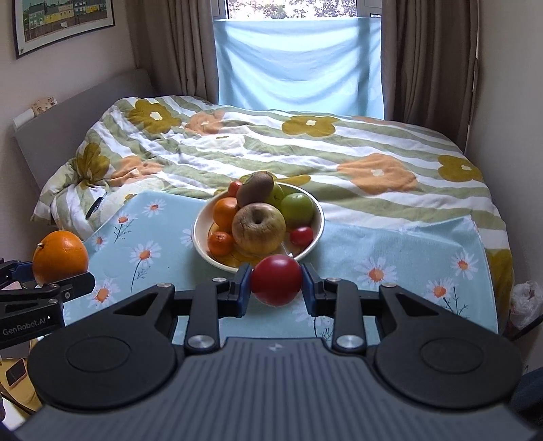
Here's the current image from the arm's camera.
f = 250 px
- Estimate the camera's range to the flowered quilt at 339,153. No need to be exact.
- 95 cm
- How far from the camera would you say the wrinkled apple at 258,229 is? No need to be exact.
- 32 cm
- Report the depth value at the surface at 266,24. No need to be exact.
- 128 cm
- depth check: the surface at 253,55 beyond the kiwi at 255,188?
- Yes
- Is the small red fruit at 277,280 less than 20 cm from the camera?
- Yes
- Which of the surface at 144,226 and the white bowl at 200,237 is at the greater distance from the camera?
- The surface at 144,226
